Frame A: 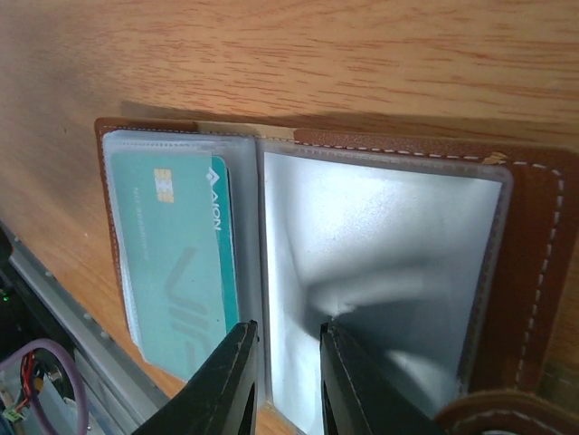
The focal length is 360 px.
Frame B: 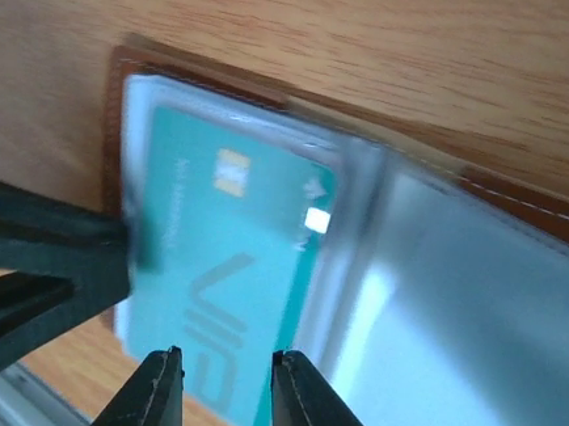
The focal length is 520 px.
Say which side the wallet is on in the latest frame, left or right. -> right
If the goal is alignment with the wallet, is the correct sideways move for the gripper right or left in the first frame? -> right
